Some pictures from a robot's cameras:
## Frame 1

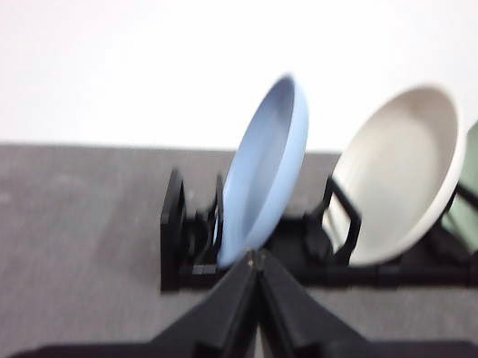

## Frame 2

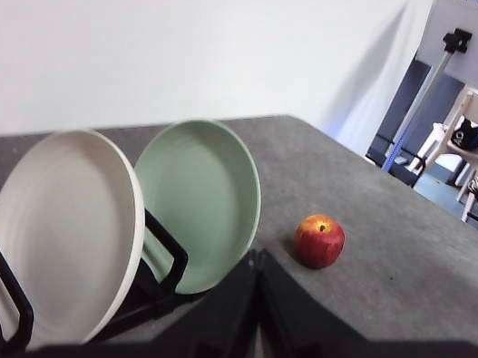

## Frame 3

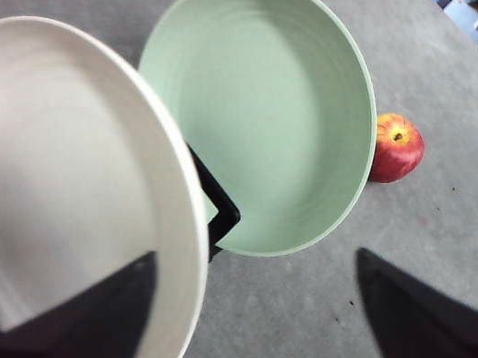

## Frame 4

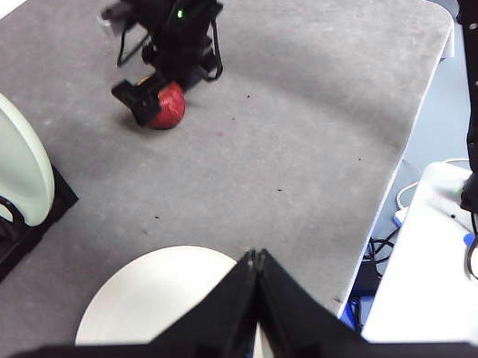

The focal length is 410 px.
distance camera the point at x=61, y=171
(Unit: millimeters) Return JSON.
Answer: {"estimate_mm": 591}
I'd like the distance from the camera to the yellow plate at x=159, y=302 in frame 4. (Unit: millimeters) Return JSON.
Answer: {"estimate_mm": 470}
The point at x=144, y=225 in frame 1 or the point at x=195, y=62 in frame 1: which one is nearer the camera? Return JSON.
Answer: {"estimate": "point at x=144, y=225 in frame 1"}
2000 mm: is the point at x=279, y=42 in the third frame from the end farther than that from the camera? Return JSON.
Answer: {"estimate": false}
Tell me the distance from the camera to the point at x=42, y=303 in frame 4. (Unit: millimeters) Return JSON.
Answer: {"estimate_mm": 486}
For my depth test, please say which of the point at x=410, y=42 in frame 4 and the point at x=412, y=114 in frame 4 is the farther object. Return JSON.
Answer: {"estimate": "point at x=410, y=42 in frame 4"}
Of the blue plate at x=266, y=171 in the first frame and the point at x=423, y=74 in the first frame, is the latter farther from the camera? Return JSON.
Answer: {"estimate": true}
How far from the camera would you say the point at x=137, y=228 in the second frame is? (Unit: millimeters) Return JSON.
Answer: {"estimate_mm": 328}
